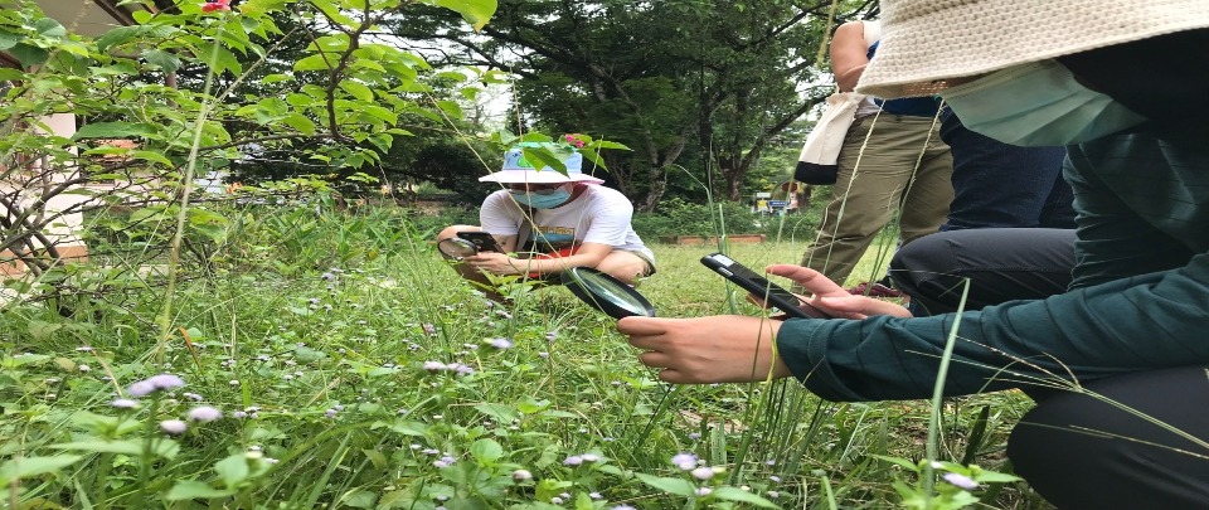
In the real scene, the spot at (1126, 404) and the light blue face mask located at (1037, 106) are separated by 26.1 cm, point to point.
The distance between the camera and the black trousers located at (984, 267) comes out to 115.9 cm.
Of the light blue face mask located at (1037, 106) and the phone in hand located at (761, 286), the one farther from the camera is the phone in hand.
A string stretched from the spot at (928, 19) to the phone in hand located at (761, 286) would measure 29.8 cm.
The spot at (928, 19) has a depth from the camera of 78.5 cm.
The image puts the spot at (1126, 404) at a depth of 78.6 cm.
